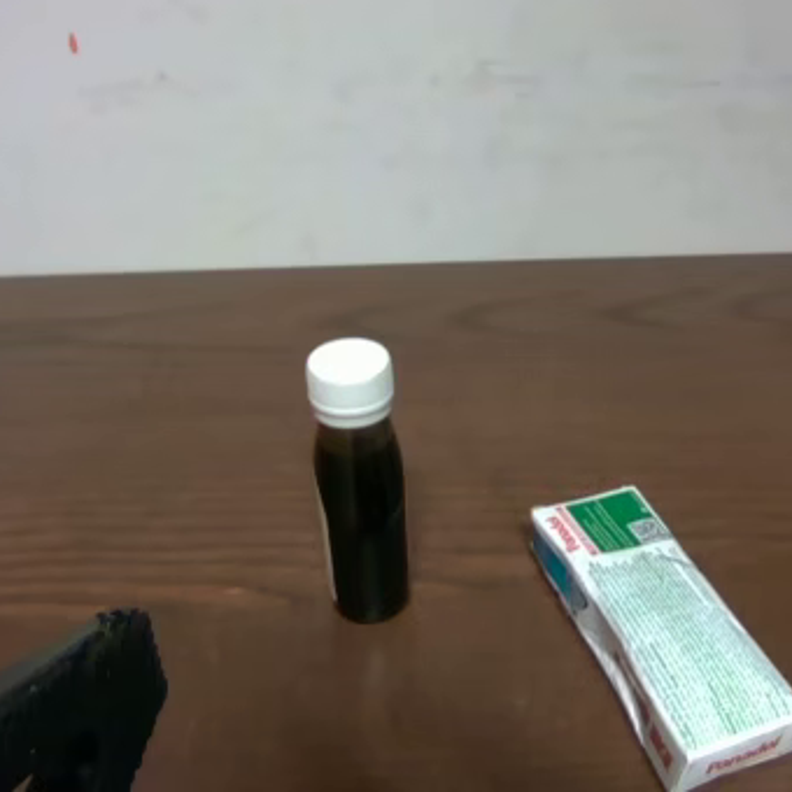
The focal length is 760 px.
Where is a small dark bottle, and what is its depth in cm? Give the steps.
Location: (362, 501)
Edges: (318, 484), (402, 477)
Span in the image = √((402 − 318)² + (484 − 477)²) = 84 px
Actual span ≈ 3.0 cm
Depth = focal length × actual span ÷ span in the image = 760 × 3.0 ÷ 84 = 27.1 cm
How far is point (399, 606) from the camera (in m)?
0.311
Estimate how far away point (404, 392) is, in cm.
45.4
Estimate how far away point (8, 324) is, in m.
0.521
